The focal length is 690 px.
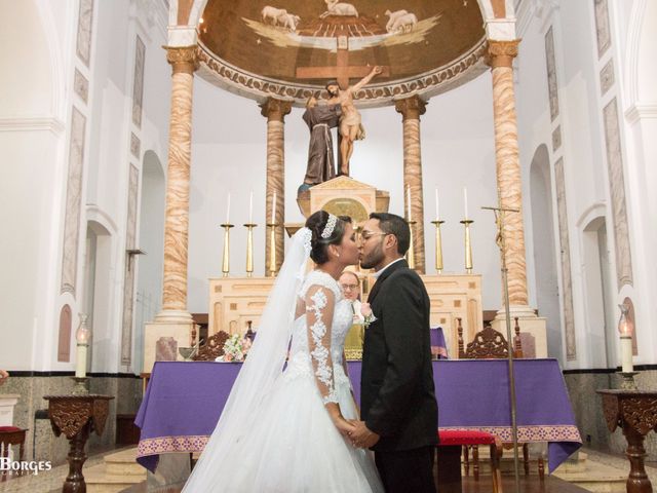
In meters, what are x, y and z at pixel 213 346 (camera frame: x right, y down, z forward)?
(-1.11, 0.96, 6.62)

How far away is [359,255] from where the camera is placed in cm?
325

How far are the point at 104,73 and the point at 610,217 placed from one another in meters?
7.43

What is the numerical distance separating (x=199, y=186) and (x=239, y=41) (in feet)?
11.8

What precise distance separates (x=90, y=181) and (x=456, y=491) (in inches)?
293

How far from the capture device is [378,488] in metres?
3.20

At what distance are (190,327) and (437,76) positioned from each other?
632 cm

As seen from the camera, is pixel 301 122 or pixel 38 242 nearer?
pixel 38 242

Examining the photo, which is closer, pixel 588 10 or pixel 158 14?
pixel 588 10

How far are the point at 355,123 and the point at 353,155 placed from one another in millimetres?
3971

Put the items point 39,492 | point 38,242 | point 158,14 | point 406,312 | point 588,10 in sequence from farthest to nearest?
1. point 158,14
2. point 588,10
3. point 38,242
4. point 39,492
5. point 406,312

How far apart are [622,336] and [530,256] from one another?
7.99 meters

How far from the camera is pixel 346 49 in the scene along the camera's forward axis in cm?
1068

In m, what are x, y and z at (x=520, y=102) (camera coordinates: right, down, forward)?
(3.72, -2.79, 13.27)

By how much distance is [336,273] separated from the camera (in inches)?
129

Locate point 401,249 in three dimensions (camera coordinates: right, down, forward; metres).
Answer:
(0.33, 0.01, 3.05)

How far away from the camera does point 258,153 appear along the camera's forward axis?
1463cm

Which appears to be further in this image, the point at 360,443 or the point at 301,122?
the point at 301,122

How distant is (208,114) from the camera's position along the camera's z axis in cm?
1473

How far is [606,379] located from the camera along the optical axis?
31.3 ft

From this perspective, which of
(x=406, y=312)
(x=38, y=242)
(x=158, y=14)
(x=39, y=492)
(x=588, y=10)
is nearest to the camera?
(x=406, y=312)

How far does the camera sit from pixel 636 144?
8195 millimetres

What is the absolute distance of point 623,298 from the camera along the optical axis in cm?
834
